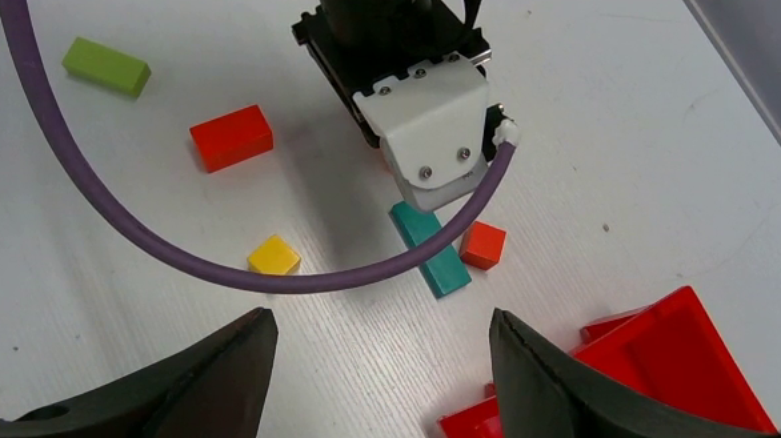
**Question:** Is the gripper's left side, from the camera's view, the side facing the red block at x=239, y=136?
**Answer:** Yes.

**Question:** Drag the green bar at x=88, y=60 horizontally toward the nearest side edge of the frame. Which of its sides is at the front, left or right?
**Answer:** Left.

**Question:** After swapping the positions of the green bar and the yellow cube at x=275, y=257 in an editor, which side of the green bar is the yellow cube at x=275, y=257 on, right or left?
**Answer:** Left.

**Question:** If the red block at x=239, y=136 were knocked straight sideways toward the farther of the photo's left and right edges, which edge would it head for, left or right?
**Answer:** Right.

